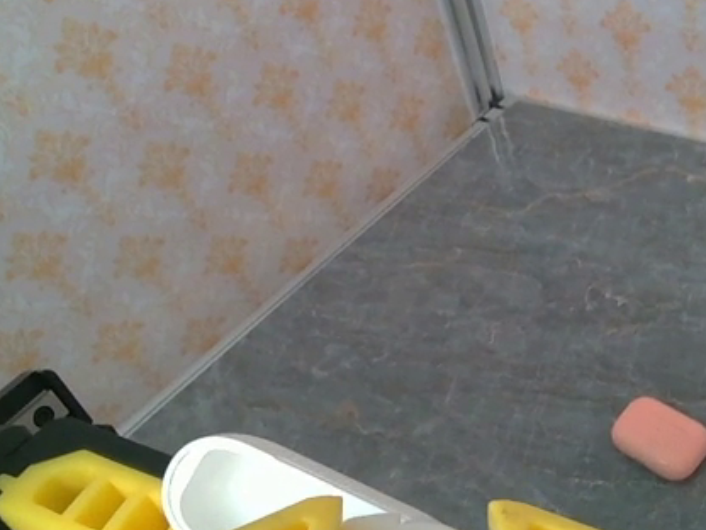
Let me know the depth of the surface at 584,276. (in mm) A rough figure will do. roughly 568 mm
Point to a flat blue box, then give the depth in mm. not visible
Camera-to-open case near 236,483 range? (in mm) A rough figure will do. roughly 121 mm
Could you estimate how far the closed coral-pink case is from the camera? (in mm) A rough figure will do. roughly 417 mm
